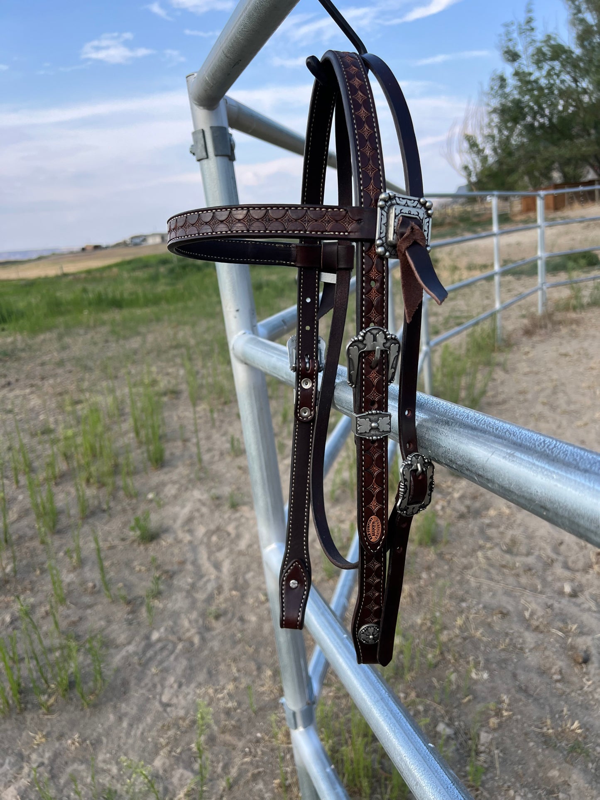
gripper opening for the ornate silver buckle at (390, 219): 5cm
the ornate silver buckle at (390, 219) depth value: 58cm
